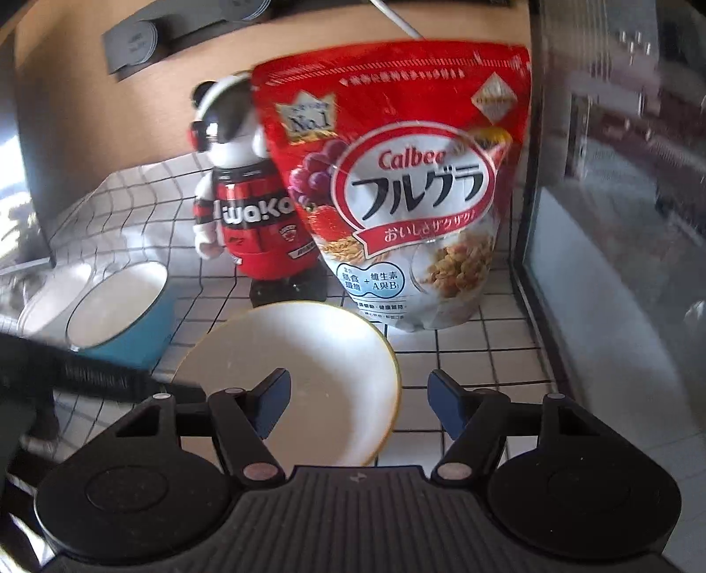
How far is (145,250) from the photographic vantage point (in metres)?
0.38

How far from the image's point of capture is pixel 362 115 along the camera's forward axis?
0.708 ft

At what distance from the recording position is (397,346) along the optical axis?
29.3 cm

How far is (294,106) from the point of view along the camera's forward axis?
0.21m

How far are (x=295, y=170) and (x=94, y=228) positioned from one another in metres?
0.41

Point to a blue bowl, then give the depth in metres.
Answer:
(119,308), 0.311 metres

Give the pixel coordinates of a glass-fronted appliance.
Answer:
(617, 220)

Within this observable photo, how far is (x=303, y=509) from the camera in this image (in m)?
0.05

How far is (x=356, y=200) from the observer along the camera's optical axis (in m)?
0.24

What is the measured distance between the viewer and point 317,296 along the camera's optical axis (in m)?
0.34

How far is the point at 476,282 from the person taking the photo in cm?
28.4

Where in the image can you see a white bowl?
(48, 295)

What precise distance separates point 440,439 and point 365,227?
16.9 cm

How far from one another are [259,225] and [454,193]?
165 mm

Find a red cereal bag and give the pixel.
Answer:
[397,198]

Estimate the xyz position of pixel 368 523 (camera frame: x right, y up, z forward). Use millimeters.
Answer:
(2, -36, 44)

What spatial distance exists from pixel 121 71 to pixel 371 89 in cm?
36.3

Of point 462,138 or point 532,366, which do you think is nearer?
point 462,138

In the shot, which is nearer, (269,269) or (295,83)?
(295,83)

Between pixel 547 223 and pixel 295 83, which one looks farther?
pixel 547 223

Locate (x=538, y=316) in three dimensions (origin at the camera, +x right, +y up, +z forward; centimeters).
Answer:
(15.8, -1.5, 25.9)
